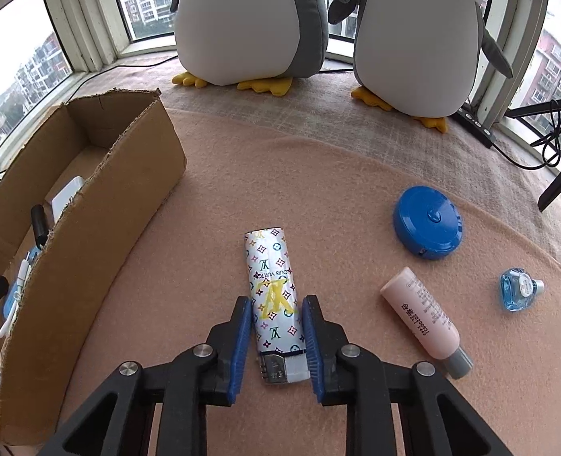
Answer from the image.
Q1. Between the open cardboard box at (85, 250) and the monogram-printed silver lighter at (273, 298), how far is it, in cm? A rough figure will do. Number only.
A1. 10

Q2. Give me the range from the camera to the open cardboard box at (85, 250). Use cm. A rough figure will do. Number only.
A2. 10

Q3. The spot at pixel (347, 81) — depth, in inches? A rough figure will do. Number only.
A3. 10

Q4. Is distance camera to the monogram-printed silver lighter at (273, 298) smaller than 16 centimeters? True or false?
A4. True

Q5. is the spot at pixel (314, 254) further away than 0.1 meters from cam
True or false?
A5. True

